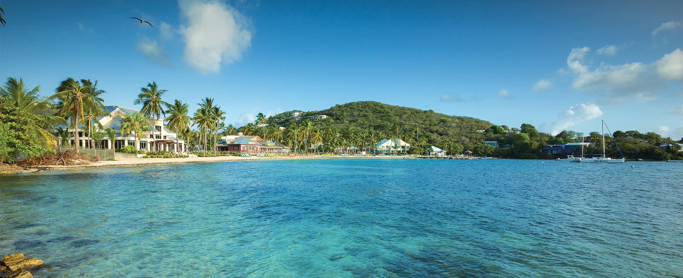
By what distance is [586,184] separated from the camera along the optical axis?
2469 cm

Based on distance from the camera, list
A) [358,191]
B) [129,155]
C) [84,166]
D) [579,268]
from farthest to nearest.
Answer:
[129,155] → [84,166] → [358,191] → [579,268]

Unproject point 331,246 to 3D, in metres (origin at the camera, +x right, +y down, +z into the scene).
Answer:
(-0.30, 3.07, 8.61)

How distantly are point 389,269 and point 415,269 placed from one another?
2.02 feet

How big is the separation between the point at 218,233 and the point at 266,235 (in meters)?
1.51

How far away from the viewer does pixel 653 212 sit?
43.9ft

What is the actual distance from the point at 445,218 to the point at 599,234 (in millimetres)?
4796

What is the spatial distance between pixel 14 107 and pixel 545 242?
118ft

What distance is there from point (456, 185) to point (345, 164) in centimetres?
3035

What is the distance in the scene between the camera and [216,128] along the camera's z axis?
218ft

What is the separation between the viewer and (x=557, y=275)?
6.71 metres

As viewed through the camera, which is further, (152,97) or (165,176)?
(152,97)

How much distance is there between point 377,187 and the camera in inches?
867

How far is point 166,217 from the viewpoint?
11.4 m

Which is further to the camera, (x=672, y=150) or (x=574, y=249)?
(x=672, y=150)

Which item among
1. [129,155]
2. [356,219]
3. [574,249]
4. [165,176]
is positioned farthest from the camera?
[129,155]

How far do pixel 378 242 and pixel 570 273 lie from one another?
4.61 metres

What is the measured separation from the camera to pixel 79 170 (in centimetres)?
2891

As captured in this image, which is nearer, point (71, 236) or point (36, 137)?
point (71, 236)

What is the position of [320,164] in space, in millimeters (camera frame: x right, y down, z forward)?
(-3551, 4431, 51406)

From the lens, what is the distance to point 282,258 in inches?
298

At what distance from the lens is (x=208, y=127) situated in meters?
65.8

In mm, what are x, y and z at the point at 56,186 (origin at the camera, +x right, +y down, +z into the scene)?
(-17229, 2894, 18172)
